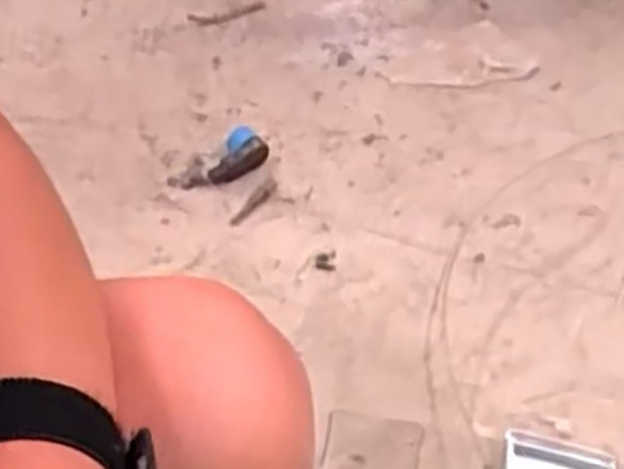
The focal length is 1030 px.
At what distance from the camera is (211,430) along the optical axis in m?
0.350

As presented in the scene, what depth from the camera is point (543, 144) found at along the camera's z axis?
3.894 ft

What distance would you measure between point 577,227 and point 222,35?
0.478 metres

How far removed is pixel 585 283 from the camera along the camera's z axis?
40.75 inches

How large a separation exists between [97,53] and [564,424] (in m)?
0.682

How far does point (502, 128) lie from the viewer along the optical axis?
46.97 inches

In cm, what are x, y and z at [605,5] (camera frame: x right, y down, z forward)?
(38.3, -30.0, 140.1)

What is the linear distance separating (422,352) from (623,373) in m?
0.187

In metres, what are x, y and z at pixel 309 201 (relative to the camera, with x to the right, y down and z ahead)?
(-0.004, -0.033, 1.065)

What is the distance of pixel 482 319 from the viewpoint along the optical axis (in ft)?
3.250

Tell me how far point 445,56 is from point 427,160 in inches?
7.62

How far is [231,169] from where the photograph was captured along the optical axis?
41.71 inches

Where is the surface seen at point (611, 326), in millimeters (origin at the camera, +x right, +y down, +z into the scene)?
(283, 88, 1006)

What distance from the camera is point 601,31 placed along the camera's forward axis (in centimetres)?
136.8

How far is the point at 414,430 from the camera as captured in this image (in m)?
0.889

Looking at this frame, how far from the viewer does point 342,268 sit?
1.013 metres

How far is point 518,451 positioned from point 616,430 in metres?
0.093
